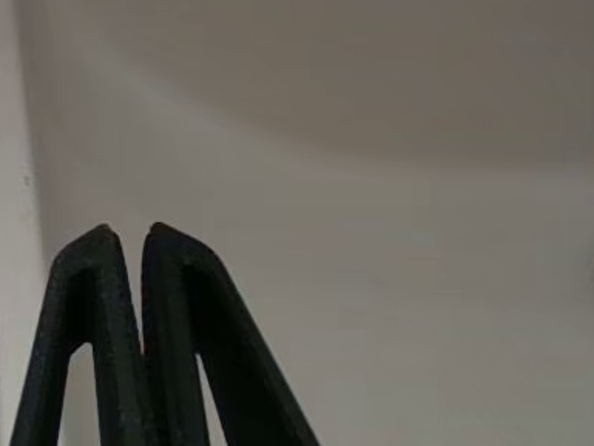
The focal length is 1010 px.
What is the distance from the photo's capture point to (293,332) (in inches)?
16.48

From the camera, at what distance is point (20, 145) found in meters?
0.312

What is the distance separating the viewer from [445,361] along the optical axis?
0.424 m

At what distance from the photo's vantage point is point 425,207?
490mm

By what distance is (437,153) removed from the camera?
50.8cm

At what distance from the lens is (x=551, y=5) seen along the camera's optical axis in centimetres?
50.2

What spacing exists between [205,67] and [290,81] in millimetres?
40

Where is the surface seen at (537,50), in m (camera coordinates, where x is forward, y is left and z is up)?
(0.507, -0.104, 0.077)

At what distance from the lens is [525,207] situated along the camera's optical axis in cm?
50.1

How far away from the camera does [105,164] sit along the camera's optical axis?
0.436 m

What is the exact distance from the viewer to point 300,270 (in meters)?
0.446

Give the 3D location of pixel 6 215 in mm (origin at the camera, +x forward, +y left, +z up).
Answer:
(287, 85, 3)

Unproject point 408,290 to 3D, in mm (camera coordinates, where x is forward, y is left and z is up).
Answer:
(450, -44, -30)
